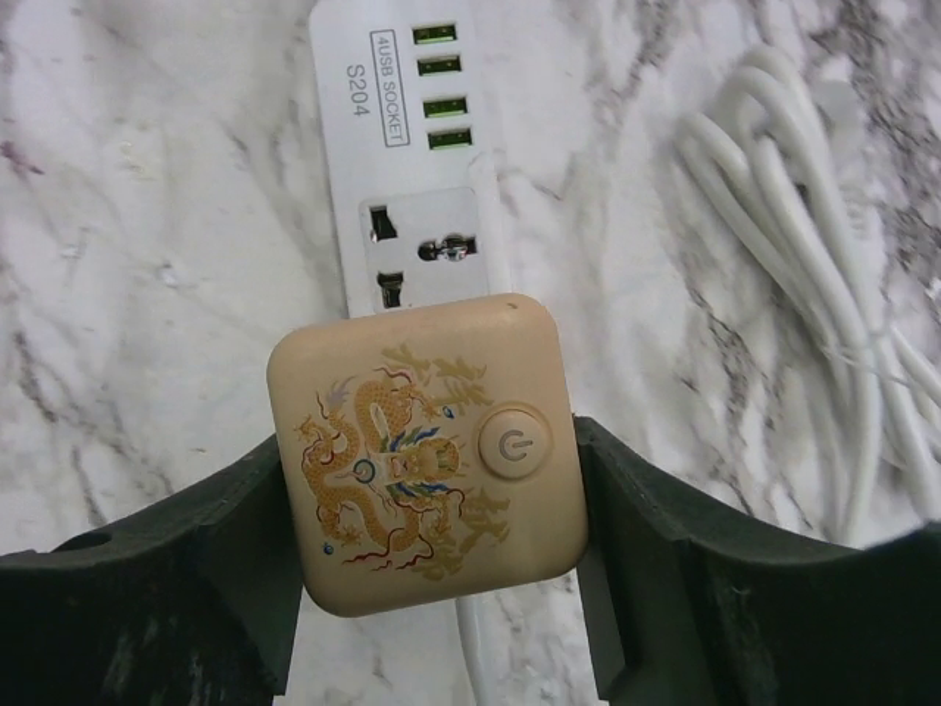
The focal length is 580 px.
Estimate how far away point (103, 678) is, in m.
0.061
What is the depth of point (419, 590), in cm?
10.6
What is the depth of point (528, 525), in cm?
10.8
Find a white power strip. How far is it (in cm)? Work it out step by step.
Location: (415, 162)
Edge pixels: (327, 159), (489, 139)
Apparent span = sqrt((489 - 327)^2 + (159 - 139)^2) = 163 px
Actual span: about 5.7 cm
Depth = focal length * actual span / apparent span = 580 * 5.7 / 163 = 20.3 cm
